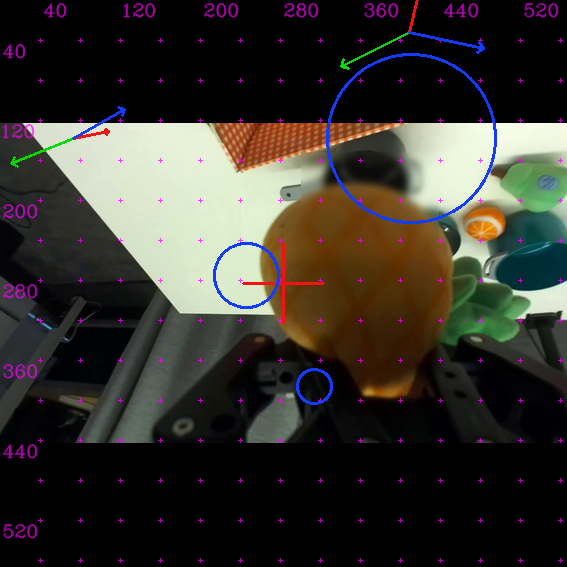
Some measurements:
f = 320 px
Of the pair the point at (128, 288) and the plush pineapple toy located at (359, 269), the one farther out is the point at (128, 288).
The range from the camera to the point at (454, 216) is 0.55 m.
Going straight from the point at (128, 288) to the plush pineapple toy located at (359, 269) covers 2.78 m.
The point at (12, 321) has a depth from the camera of 2.68 m.
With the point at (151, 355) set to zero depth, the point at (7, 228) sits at 1.01 m.
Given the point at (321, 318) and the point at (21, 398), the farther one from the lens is the point at (21, 398).
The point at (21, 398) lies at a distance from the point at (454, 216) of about 3.10 m.
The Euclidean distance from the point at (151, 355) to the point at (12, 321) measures 2.29 m.
